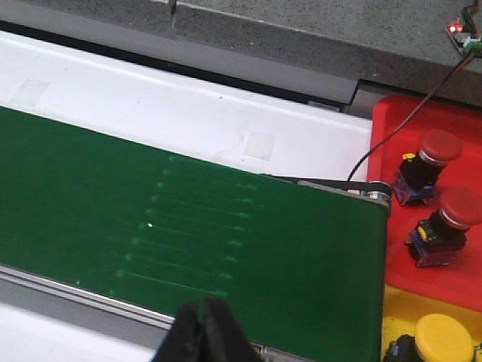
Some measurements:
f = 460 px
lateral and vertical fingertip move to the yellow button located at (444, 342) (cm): 15.7 to the right, then 11.6 down
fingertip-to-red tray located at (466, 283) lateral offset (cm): 23.7 to the right
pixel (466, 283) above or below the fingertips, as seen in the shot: above
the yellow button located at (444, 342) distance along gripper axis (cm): 15.7
